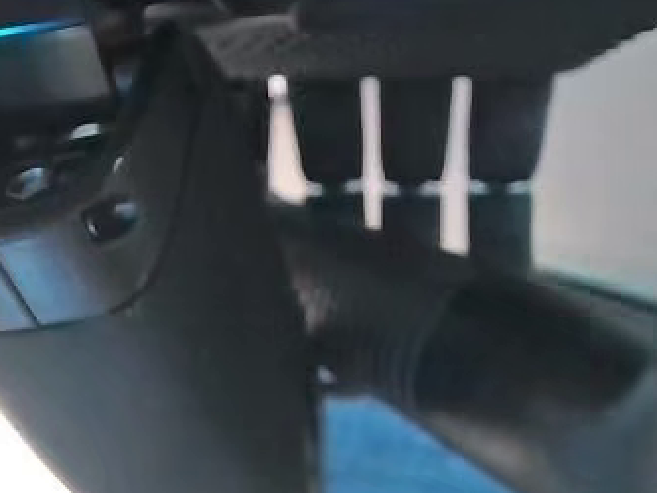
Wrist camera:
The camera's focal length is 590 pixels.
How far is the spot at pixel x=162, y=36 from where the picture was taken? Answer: 6.8 cm from the camera.
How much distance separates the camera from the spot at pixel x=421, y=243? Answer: About 12.0 cm from the camera.
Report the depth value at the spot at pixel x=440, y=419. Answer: Approximately 9.7 cm.
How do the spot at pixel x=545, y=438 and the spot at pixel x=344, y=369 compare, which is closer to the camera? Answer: The spot at pixel x=545, y=438 is in front.
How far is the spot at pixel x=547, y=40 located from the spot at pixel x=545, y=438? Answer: Somewhere around 5.4 cm.
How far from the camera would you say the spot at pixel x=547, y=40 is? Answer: 7.6 cm or so.
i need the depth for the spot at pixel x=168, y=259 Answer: Somewhere near 6.3 cm.
